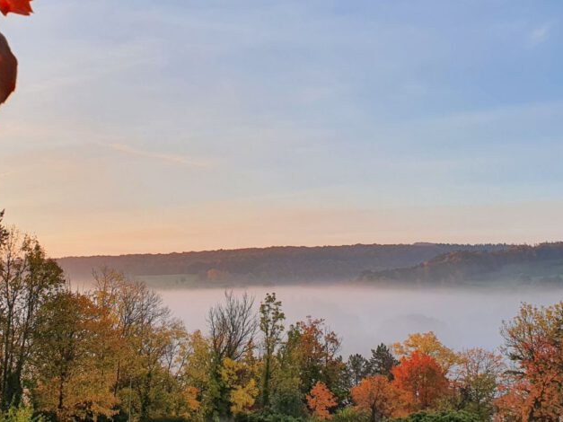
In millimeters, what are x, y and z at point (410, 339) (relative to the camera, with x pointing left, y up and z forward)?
(-3846, -3897, 19415)

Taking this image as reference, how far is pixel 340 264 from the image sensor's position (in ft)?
156

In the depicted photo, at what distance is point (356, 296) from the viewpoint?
49.4m

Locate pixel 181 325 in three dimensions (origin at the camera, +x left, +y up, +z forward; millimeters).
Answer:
(2583, -2972, 15875)

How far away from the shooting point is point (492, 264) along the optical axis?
47.6 meters

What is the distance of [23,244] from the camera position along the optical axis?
40.1ft

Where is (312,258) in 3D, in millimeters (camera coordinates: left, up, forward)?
(-2274, -3549, 47250)

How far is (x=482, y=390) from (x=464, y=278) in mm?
33425

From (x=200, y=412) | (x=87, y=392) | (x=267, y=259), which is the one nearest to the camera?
(x=87, y=392)

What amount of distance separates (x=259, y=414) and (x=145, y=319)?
11.2 feet

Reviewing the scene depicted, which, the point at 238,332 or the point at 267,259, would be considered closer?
the point at 238,332

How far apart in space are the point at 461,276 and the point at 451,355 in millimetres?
32428

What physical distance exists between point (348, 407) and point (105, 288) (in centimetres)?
755

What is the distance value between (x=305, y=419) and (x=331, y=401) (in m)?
1.82

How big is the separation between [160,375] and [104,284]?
8.58 feet

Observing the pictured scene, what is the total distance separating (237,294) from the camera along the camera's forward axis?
58.8ft

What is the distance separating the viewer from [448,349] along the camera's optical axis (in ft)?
63.1

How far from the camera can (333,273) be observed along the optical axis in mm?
47328

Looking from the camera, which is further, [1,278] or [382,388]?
[382,388]

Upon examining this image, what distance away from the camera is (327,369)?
1803 centimetres

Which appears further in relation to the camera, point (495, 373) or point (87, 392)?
point (495, 373)

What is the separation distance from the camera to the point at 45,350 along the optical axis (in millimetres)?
11251

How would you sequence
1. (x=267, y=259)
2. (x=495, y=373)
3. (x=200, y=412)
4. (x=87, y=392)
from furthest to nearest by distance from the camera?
(x=267, y=259), (x=495, y=373), (x=200, y=412), (x=87, y=392)
